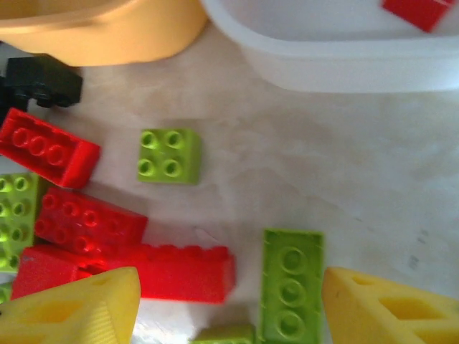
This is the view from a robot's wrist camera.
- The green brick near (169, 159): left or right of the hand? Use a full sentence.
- The green brick near (169, 159) is positioned to the gripper's left.
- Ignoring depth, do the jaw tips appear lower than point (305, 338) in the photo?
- Nope.
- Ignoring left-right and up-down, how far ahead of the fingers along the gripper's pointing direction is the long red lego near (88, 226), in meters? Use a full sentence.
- Along where the gripper points, the separation between its tips and the long red lego near (88, 226) is 0.07 meters.
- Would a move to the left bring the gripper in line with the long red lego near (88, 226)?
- Yep
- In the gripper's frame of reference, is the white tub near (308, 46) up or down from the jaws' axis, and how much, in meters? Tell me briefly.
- It's 0.07 meters up.
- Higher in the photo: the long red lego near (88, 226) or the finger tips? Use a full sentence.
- The long red lego near (88, 226) is higher in the photo.
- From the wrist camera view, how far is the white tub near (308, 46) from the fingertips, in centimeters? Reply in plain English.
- Straight-line range from the fingertips to the white tub near (308, 46): 9 centimeters.
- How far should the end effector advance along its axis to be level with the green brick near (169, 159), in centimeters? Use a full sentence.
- In the pointing direction, the distance still to close between the jaws and the green brick near (169, 159) is 8 centimeters.
